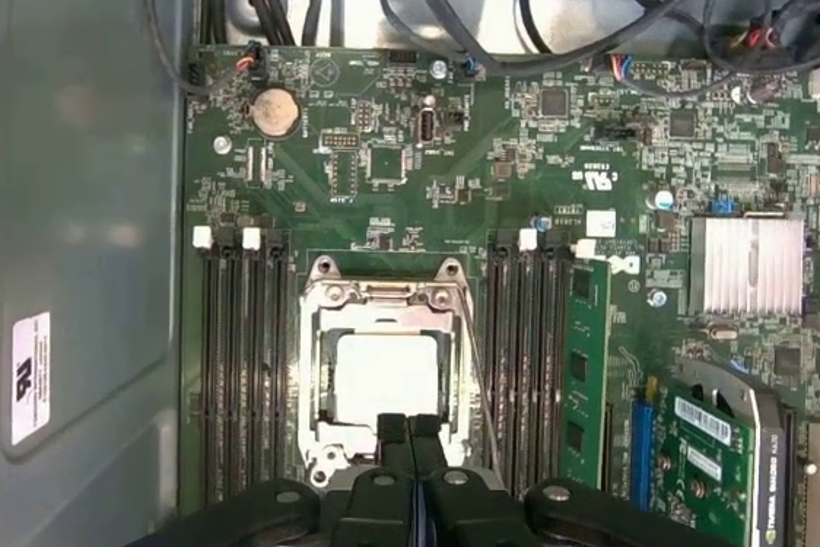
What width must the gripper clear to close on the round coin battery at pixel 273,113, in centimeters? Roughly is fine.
2 centimeters
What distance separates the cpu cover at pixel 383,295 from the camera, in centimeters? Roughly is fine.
25 centimeters
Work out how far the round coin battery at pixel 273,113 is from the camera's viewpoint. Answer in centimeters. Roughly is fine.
25 centimeters
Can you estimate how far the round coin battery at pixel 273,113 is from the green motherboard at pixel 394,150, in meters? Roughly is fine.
0.05 meters
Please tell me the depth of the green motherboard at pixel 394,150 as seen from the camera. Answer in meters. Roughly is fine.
0.26 meters
